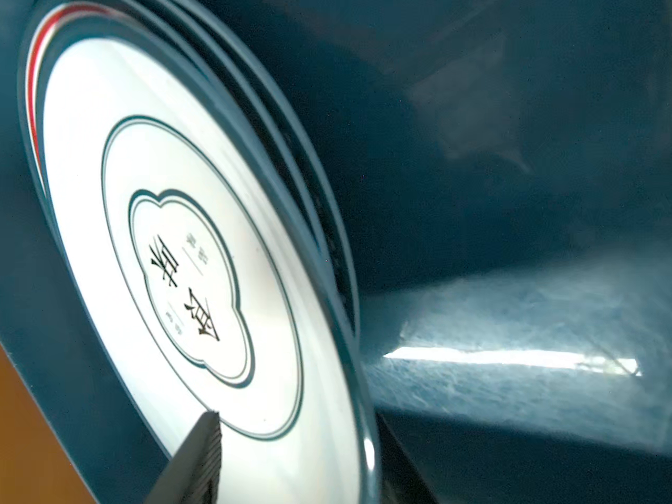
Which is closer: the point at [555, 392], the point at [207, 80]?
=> The point at [207, 80].
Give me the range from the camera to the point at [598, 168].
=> 7.9cm.
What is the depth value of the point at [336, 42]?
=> 8.9cm.
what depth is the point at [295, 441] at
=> 11.2cm.
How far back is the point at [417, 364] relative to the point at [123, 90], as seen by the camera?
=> 3.1cm.
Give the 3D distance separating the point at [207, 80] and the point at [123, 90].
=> 4.5cm.
